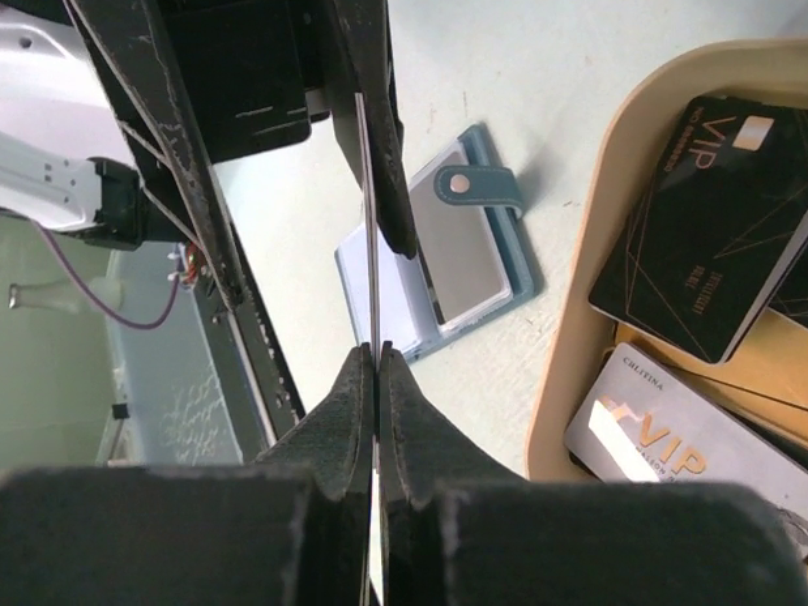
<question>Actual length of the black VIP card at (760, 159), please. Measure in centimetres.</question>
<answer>Around 8.4cm</answer>
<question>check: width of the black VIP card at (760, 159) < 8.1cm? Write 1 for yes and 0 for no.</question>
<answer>1</answer>
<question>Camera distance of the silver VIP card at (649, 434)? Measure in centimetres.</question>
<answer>Around 21.2cm</answer>
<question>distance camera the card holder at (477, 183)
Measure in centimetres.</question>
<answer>Around 27.2cm</answer>
